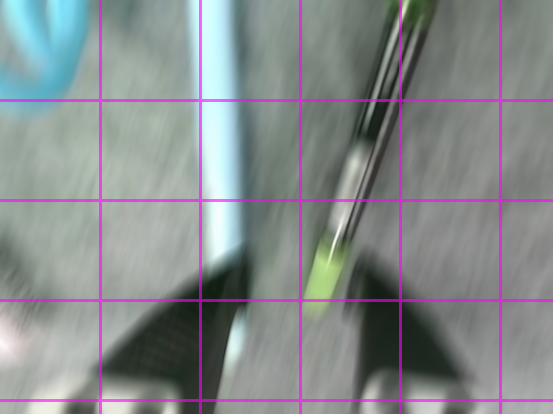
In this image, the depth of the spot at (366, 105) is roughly 108 mm.
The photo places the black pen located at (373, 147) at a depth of 111 mm.
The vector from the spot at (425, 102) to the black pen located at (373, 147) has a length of 21 mm.
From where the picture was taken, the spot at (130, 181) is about 131 mm away.
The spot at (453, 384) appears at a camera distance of 79 mm.
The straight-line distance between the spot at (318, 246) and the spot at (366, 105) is 50 mm.
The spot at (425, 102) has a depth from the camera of 114 mm.
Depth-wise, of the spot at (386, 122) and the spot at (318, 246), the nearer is the spot at (386, 122).
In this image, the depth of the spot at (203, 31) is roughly 102 mm.
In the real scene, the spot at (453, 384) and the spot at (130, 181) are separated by 108 mm, point to point.
